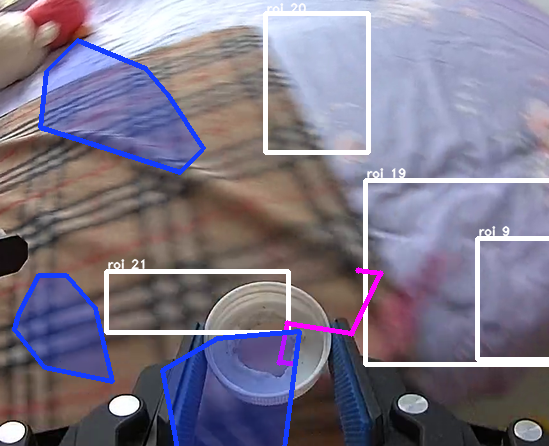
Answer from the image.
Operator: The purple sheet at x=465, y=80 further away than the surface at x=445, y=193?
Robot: yes
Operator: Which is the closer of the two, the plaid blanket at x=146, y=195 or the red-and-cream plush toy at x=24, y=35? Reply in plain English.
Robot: The closer one is the plaid blanket.
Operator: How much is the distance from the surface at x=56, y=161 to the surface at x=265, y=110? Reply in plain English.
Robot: 18.4 centimeters or so.
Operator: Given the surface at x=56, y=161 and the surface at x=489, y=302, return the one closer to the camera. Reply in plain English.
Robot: The surface at x=56, y=161 is in front.
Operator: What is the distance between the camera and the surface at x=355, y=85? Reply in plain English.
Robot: Somewhere near 73.3 centimeters.
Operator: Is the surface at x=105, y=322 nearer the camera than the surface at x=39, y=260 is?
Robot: yes
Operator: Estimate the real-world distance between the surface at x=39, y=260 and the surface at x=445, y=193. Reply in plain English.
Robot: Somewhere around 52.1 centimeters.
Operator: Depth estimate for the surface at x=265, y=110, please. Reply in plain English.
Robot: 29.1 centimeters from the camera.
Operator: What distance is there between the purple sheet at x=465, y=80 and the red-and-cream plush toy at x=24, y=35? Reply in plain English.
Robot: I get 128.6 centimeters.
